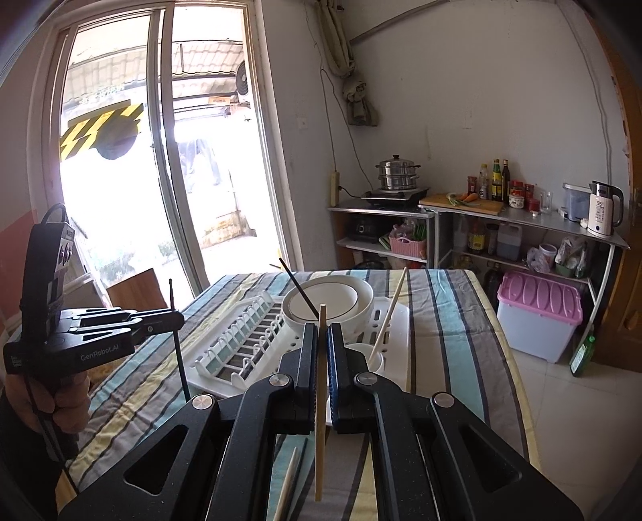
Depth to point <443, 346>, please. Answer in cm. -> 35.8
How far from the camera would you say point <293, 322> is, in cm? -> 36.3
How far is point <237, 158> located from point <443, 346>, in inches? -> 131.7
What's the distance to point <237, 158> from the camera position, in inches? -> 116.9
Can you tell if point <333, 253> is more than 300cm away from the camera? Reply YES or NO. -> NO
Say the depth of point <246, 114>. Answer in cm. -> 260.6
